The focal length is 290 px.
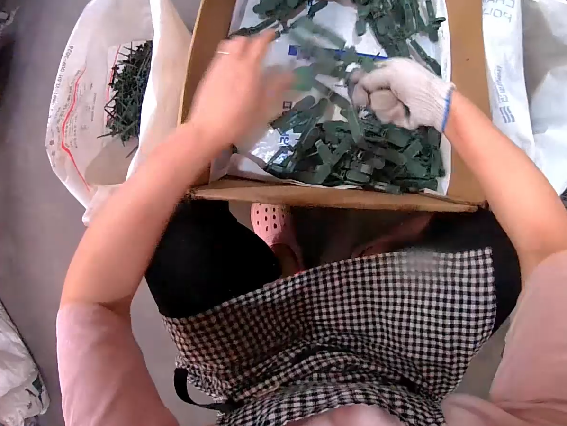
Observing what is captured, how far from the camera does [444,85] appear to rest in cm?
26.3

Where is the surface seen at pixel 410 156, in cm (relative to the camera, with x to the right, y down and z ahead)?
(23.0, -10.1, 48.8)

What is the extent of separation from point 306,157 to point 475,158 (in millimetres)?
332

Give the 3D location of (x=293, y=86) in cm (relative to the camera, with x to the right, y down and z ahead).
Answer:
(1.4, -24.8, 53.7)

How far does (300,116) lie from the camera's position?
1.788ft

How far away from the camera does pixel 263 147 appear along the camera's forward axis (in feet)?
1.83

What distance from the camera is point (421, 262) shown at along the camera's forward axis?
1.201 feet

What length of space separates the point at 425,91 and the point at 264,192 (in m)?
0.25

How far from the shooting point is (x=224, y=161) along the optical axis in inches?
20.06

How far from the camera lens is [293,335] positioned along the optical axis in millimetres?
402

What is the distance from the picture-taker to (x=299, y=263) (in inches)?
28.61

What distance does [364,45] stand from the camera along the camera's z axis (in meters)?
0.54

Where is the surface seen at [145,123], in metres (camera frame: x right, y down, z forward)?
(-0.213, -0.129, 0.392)

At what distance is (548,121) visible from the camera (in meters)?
0.34
